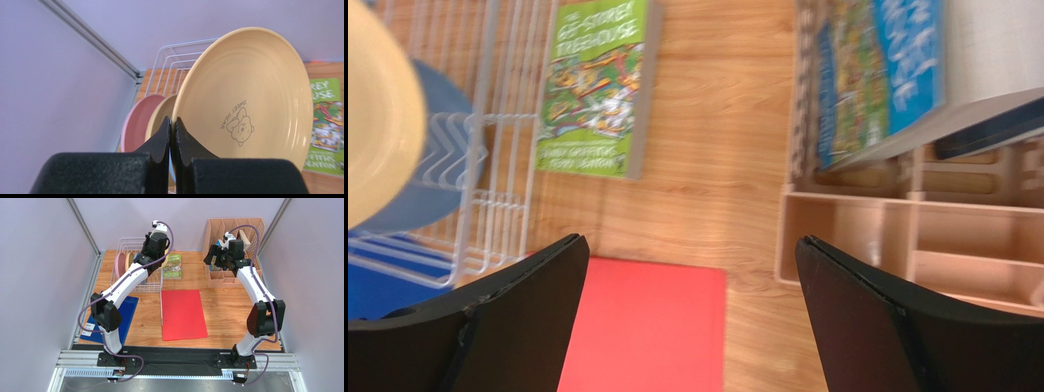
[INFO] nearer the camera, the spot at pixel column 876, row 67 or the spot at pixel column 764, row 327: the spot at pixel column 876, row 67
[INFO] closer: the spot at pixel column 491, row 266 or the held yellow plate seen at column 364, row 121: the held yellow plate seen at column 364, row 121
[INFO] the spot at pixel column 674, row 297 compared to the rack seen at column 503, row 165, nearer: the spot at pixel column 674, row 297
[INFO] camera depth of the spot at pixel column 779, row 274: 25.7 centimeters
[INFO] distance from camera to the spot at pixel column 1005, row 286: 27.3 centimeters
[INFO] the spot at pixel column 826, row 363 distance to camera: 11.6 centimeters
